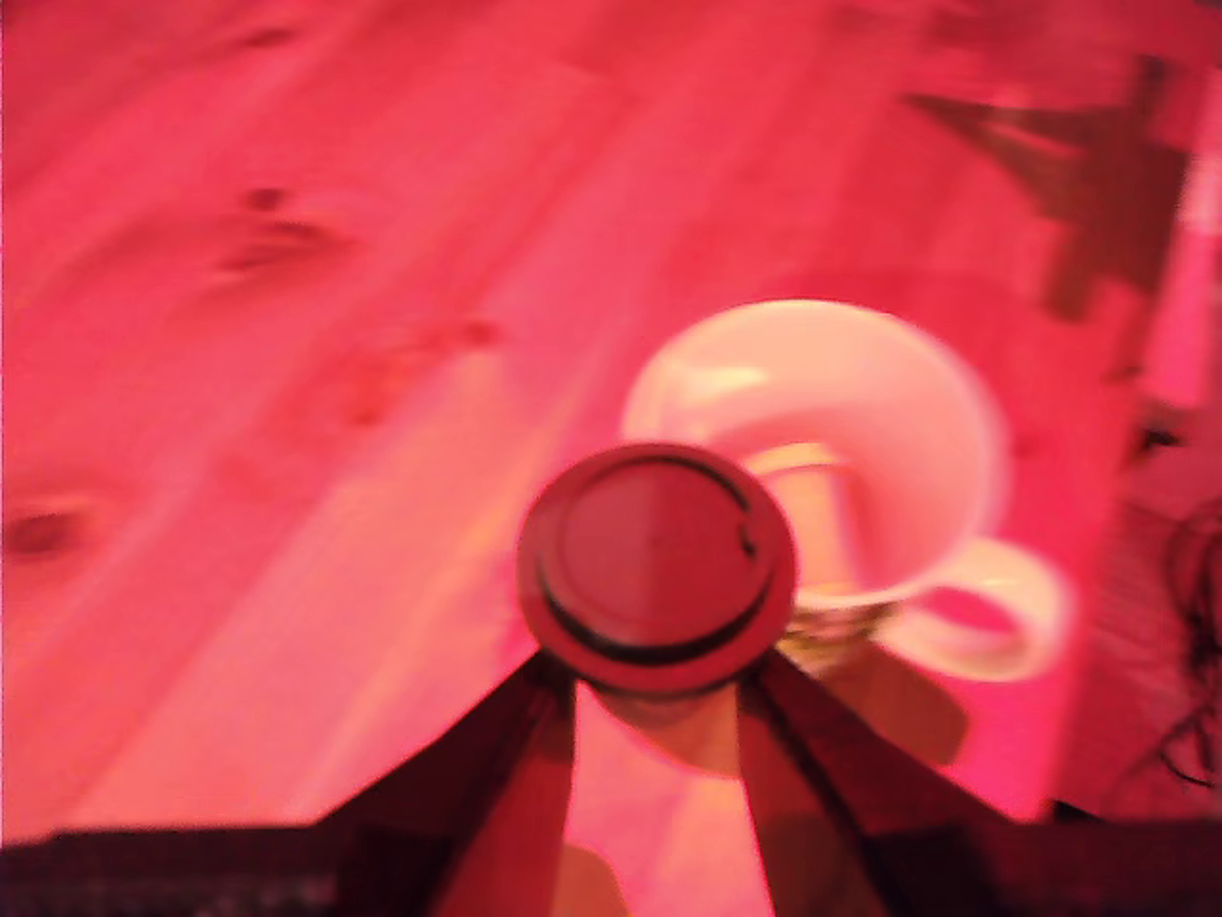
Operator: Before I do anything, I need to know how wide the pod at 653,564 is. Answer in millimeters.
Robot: 32
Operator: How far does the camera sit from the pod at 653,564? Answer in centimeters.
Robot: 9.6
